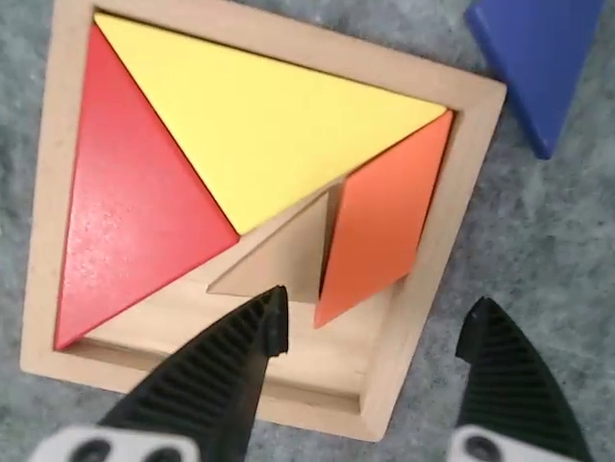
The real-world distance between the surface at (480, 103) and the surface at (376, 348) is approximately 0.08 m.
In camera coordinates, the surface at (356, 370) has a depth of 0.15 m.
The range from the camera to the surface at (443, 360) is 0.15 m.
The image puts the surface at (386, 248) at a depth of 0.14 m.
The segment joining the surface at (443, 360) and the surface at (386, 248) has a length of 0.05 m.
